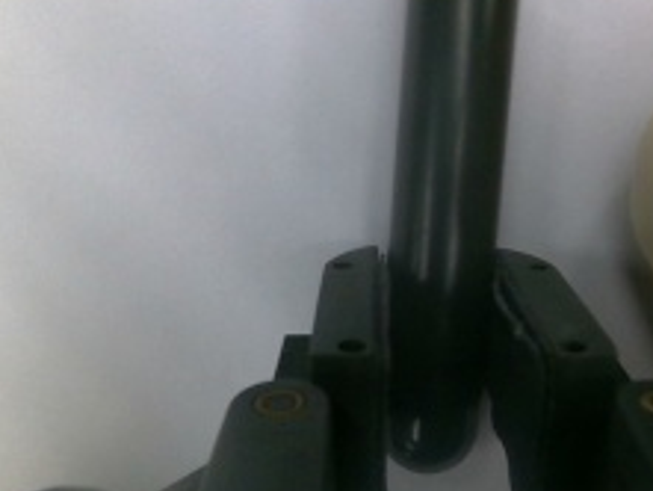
From the camera, the spot at (208, 424) is more distant than the spot at (515, 347) by 37 millimeters.
From where the picture was taken, the spot at (288, 152) is about 108 millimeters away.
In this image, the depth of the spot at (636, 347) is roughly 105 millimeters.
The spot at (456, 471) sits deeper in the scene than the spot at (435, 196), by 30 millimeters.
The image puts the spot at (361, 122) at a depth of 107 millimeters.
The spot at (208, 424) and the spot at (636, 347) sit about 75 millimeters from each other.
